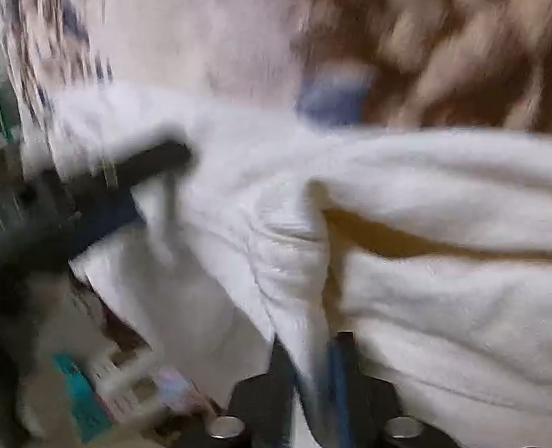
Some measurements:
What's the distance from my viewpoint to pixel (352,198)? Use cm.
13.6
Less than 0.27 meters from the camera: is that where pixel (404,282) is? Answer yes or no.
yes
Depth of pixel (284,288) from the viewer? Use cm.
13.4
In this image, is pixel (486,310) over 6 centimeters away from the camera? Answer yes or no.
yes
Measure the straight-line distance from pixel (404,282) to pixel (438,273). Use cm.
1.2
